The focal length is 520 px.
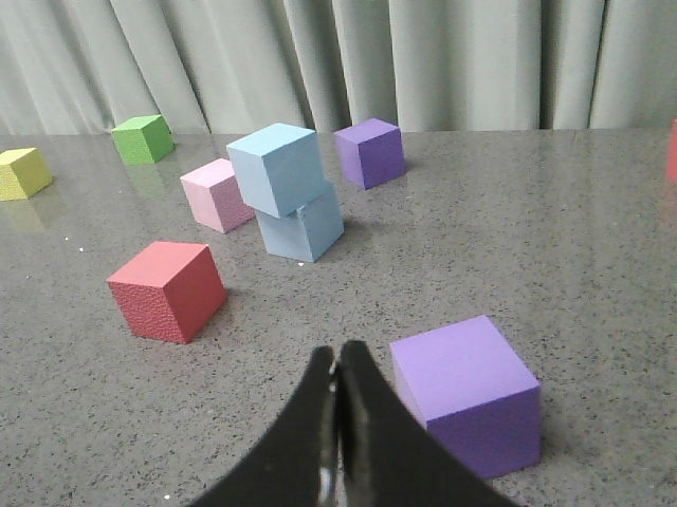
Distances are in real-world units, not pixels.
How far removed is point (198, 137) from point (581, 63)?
2.009 feet

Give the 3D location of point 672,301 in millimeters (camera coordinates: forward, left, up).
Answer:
(378, -242, -43)

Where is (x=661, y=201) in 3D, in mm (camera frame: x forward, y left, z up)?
(492, -306, 38)

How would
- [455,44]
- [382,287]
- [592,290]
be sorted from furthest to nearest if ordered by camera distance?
[455,44], [382,287], [592,290]

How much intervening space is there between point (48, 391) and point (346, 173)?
0.40m

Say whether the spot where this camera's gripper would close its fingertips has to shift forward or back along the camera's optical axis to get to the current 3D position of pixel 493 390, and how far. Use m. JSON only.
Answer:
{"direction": "forward", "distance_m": 0.147}

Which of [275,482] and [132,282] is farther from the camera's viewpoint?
[132,282]

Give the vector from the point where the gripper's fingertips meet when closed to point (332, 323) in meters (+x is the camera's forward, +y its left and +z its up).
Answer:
(0.309, 0.005, -0.035)

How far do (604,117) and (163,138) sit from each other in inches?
25.76

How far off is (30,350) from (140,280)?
0.468ft

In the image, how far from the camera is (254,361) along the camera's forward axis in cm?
40.4

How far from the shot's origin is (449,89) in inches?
29.22

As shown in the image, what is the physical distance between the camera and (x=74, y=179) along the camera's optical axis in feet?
2.80

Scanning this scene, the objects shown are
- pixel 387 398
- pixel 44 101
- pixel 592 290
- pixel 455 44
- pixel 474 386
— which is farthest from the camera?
pixel 44 101

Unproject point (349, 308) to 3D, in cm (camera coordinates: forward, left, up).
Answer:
(43.7, -1.2, -5.7)

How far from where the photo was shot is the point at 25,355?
0.47 meters

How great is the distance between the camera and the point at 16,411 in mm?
406

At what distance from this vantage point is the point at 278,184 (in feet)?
1.50

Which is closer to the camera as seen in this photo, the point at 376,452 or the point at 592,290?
the point at 376,452

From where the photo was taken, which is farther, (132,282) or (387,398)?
(132,282)

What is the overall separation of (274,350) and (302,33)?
52.6cm

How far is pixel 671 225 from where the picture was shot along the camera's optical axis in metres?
0.46

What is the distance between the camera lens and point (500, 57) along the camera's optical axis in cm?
66.4

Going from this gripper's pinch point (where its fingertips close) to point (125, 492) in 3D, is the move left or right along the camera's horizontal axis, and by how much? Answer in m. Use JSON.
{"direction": "left", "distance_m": 0.133}

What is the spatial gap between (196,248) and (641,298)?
35.3cm

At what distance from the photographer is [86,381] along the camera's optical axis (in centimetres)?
42.0

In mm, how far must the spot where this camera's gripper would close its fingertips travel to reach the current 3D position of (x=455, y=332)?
200
